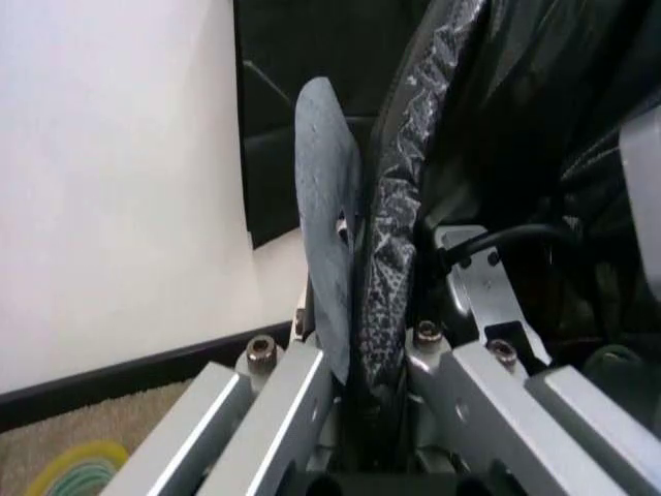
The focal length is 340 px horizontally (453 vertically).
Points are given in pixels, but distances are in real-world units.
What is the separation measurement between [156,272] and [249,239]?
0.424 ft

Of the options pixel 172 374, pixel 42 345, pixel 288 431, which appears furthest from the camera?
pixel 172 374

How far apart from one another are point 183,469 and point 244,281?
0.469m

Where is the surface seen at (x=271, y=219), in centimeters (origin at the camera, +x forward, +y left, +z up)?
(43.8, 7.4, 3.2)

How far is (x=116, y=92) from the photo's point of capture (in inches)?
13.29

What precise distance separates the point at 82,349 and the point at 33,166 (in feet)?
0.705

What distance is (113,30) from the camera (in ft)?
1.030

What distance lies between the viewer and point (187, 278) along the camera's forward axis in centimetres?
48.0

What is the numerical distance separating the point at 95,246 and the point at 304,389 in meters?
0.428

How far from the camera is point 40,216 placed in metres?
0.362

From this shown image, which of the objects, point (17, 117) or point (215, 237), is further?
point (215, 237)

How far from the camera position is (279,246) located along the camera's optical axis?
51.1 cm

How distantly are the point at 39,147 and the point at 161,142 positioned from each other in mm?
112

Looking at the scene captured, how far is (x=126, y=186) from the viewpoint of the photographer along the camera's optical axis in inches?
15.12

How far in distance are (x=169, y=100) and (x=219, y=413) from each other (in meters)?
0.356

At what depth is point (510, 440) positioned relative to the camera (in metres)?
0.063

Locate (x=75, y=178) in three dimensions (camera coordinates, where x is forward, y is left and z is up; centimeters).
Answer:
(35.9, 27.4, 6.1)

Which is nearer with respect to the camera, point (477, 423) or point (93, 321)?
point (477, 423)

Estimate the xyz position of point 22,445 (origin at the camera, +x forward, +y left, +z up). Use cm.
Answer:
(46.2, 42.6, -20.1)

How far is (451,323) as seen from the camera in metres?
0.180

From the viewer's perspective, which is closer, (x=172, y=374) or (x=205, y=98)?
(x=205, y=98)

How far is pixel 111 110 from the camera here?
0.343 m

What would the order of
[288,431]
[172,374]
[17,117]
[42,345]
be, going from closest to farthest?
1. [288,431]
2. [17,117]
3. [42,345]
4. [172,374]
